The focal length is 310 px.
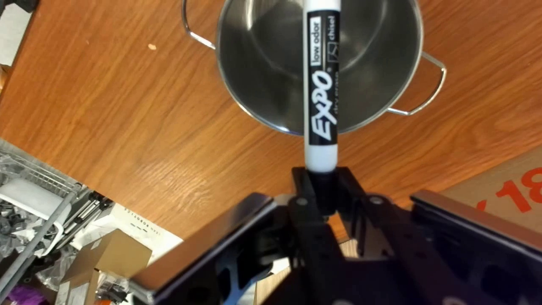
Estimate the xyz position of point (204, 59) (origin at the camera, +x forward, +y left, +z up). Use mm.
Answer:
(228, 50, 69)

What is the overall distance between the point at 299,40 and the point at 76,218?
5.279 feet

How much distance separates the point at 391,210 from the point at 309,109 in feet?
0.196

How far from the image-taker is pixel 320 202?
0.418 ft

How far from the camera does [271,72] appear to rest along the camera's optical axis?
8.65 inches

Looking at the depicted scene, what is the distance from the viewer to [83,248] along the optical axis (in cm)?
159.8

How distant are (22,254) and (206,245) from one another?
5.434ft

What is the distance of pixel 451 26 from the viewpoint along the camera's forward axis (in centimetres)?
19.6

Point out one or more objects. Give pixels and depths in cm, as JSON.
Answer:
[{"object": "black marker", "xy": [322, 93], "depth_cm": 14.5}]

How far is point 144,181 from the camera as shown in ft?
1.054

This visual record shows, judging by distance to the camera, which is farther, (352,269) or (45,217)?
(45,217)

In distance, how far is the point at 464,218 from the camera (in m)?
0.110

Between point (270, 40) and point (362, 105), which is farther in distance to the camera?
point (270, 40)

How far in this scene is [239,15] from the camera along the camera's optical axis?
17.5cm

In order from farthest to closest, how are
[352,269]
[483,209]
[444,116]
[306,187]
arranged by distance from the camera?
[483,209]
[444,116]
[306,187]
[352,269]

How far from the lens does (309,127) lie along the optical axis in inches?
6.01

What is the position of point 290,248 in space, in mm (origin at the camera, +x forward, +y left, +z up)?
(116, -7, -35)

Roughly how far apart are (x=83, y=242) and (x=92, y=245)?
2.99 inches
